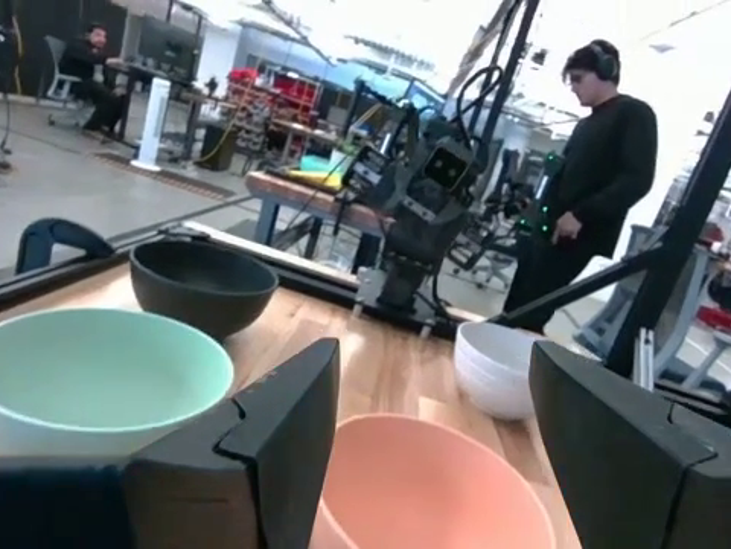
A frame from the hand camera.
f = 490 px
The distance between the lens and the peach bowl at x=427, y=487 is 0.347 m.
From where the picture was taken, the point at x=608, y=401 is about 0.073 m away.
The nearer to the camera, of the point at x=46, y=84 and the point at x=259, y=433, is the point at x=259, y=433.
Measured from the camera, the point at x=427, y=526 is 0.339 m away.
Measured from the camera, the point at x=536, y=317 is 0.742 m away.
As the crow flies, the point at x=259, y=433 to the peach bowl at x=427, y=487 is 0.316 m.
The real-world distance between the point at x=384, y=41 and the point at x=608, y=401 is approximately 5.029 m.
